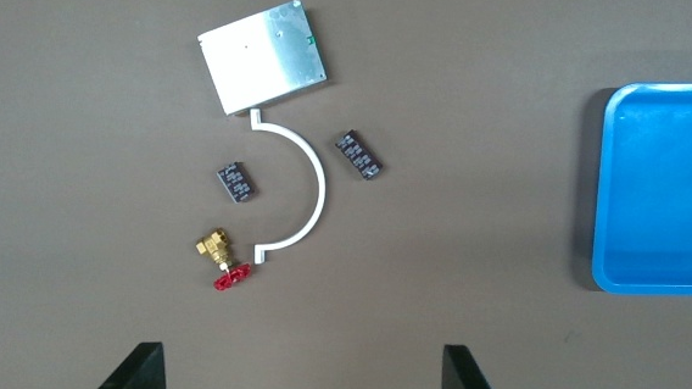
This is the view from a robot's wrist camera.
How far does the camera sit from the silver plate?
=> About 22.1 inches from the camera.
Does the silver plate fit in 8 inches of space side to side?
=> Yes
